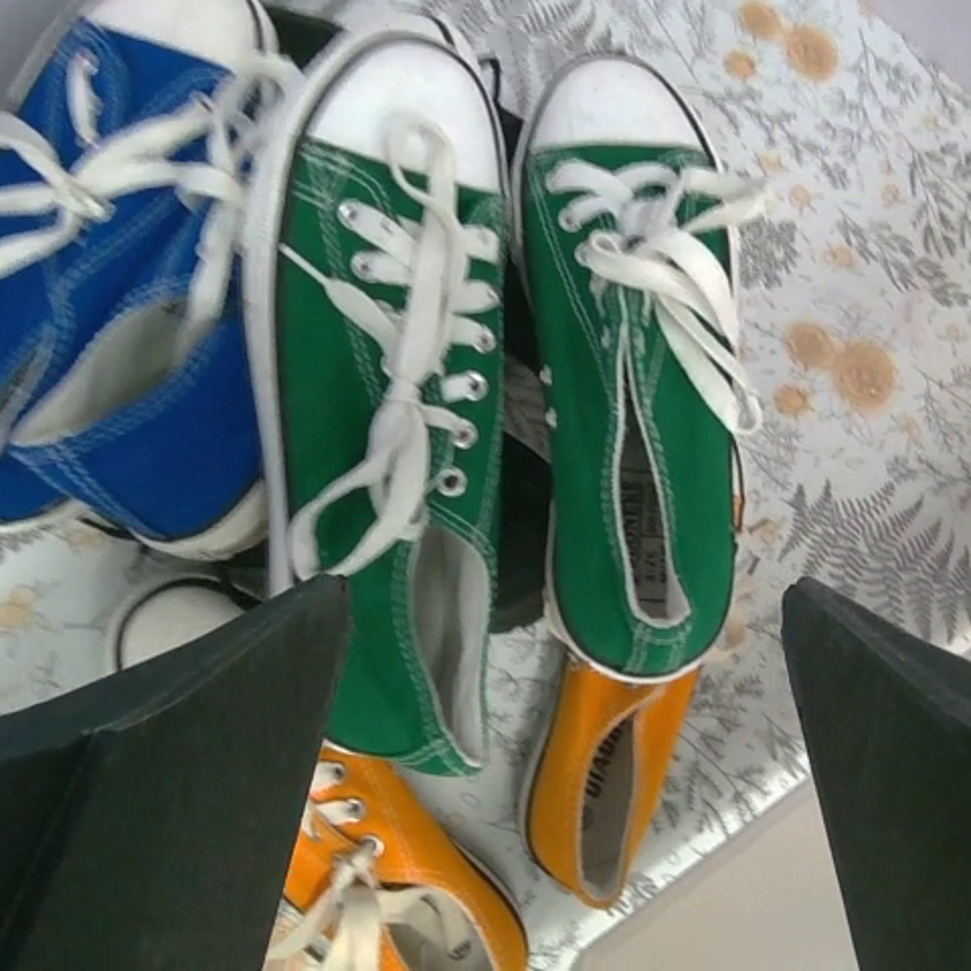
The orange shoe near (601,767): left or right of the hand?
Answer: right
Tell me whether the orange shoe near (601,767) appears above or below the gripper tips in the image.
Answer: below
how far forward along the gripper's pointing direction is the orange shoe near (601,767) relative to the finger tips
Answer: 62 mm
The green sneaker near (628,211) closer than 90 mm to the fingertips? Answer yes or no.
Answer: no
